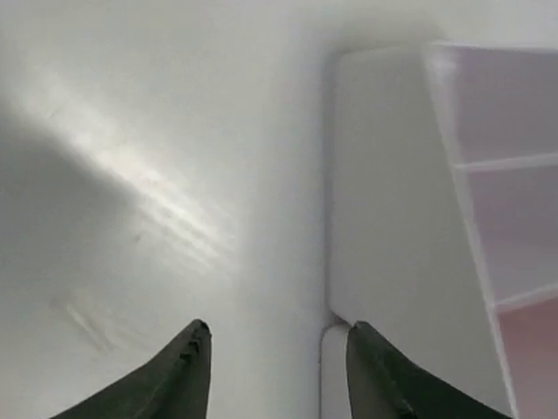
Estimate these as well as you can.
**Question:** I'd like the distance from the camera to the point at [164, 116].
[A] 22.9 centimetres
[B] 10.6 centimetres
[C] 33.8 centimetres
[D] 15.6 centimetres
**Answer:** [A]

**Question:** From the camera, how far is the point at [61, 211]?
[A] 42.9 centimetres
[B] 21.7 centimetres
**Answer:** [B]

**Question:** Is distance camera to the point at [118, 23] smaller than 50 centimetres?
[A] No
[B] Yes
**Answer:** [B]

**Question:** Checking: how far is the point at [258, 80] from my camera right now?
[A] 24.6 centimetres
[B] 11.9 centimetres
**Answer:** [A]

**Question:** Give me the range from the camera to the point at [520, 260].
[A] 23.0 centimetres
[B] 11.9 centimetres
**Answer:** [A]

